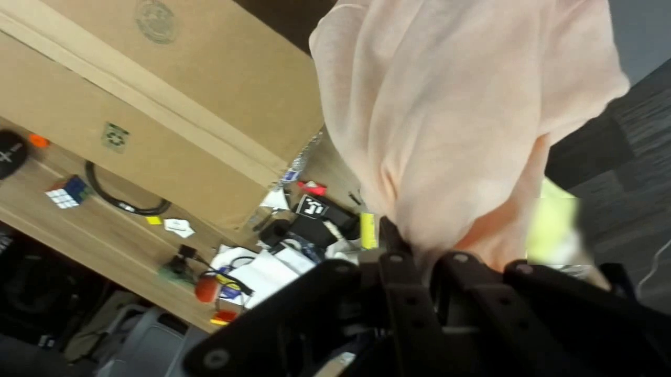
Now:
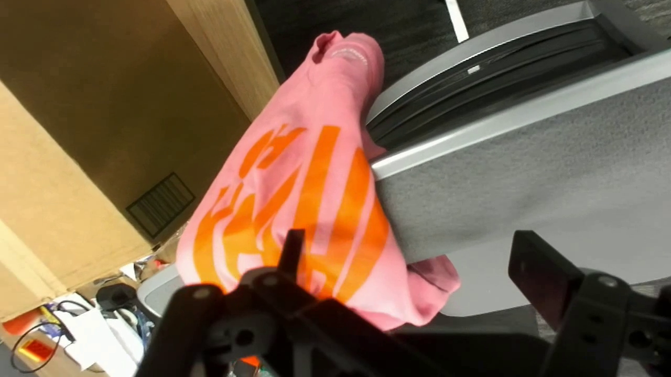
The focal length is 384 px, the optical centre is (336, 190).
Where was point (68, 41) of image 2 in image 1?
out of view
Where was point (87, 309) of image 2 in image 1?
[253, 258]
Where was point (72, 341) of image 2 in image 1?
[250, 294]
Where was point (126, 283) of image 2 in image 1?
[279, 218]
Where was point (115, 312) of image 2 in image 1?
[281, 243]
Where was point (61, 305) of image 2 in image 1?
[232, 265]
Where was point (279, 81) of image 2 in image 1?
out of view
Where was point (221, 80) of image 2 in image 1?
out of view
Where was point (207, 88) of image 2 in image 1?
out of view
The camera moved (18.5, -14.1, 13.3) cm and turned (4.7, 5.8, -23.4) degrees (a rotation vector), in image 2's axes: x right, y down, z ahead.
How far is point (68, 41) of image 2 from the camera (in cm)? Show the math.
Same point in image 1: out of view, so can't triangulate
Depth by eye ≈ 36.5 cm
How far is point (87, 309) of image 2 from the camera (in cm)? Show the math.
Same point in image 1: (253, 258)
Lens distortion: small
Corrected for the turn = (253, 258) rotated by (-4.7, -5.8, 23.4) degrees = (183, 244)
Disparity in x = 183 − 87 = 96 px
Pixels from centre = 183 − 336 = -153 px
Depth = (focal length × move right − pixels from centre × move ahead) ÷ disparity = (384 × 18.5 − (-153) × 13.3) ÷ 96 = (7104 − (-2034.9)) ÷ 96 = 9138.9 ÷ 96 = 95.2 cm
